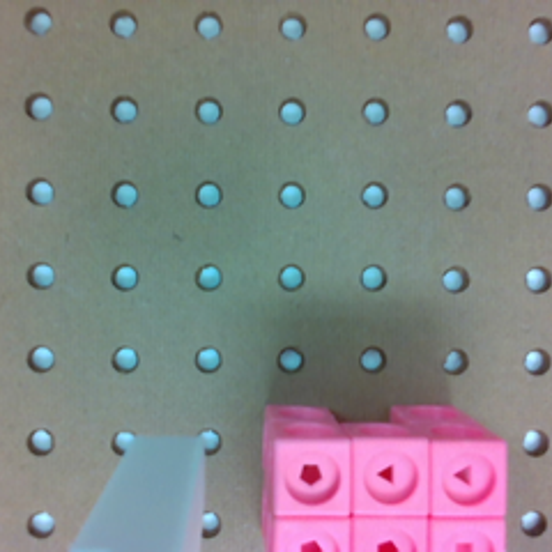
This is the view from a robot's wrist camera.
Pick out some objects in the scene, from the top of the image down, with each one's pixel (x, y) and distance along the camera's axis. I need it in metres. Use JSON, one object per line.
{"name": "pink toy block", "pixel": [272, 412], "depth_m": 0.207}
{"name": "pink toy block", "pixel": [468, 461], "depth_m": 0.180}
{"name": "pink toy block", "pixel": [389, 463], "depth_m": 0.180}
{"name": "pink toy block", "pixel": [307, 472], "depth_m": 0.185}

